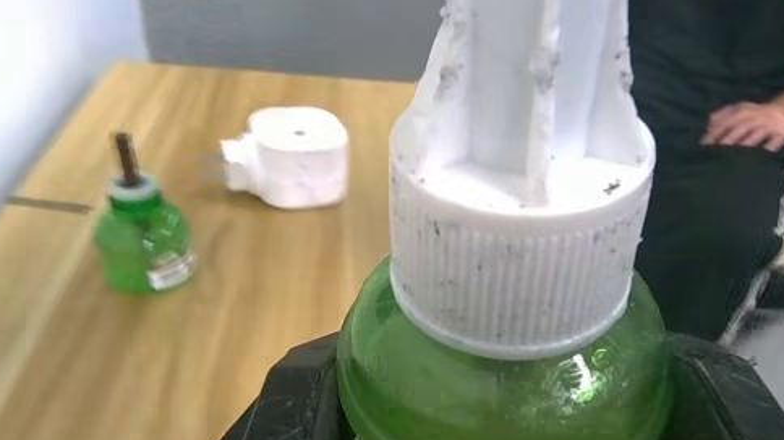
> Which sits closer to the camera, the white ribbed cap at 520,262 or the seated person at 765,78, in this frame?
The white ribbed cap.
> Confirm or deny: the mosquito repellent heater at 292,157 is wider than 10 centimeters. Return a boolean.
False
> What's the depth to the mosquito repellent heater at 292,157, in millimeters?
383 millimeters.
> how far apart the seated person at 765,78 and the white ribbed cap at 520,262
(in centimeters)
99.8 centimeters.
